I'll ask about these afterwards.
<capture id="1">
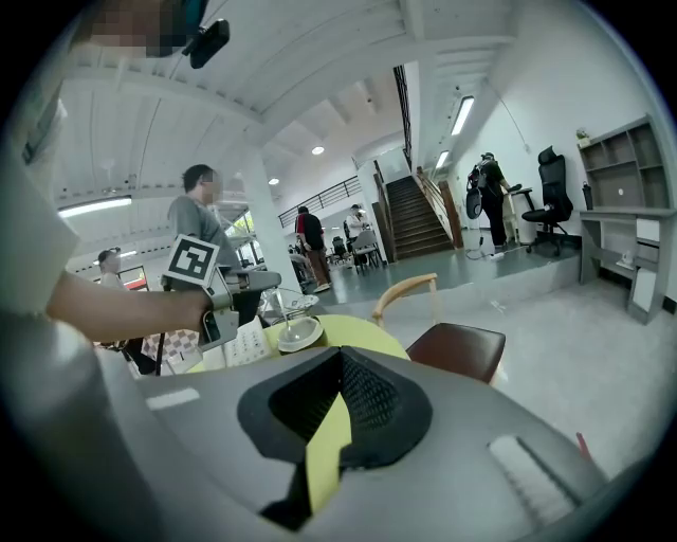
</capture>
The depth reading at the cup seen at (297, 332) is 0.28 m.
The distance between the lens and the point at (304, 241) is 2.63 m.
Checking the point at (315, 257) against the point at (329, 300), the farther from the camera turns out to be the point at (315, 257).
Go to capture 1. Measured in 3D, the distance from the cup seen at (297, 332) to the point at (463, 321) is 1.48 m.
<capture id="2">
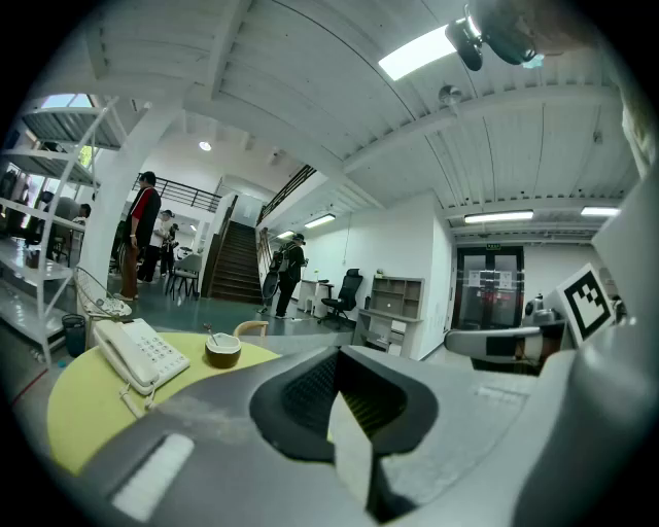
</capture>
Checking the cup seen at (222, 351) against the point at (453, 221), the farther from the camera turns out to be the point at (453, 221).
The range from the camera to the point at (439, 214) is 2.34 m.
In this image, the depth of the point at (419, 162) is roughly 1.70 m.
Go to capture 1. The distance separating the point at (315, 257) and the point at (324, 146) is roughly 6.37 m.
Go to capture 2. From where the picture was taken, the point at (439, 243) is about 2.28 m away.
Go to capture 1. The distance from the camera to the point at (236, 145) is 1.65 m.
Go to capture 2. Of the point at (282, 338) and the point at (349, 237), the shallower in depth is the point at (282, 338).
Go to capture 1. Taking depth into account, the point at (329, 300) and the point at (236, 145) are 2.53 m apart.
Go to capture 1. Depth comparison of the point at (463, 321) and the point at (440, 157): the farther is the point at (440, 157).
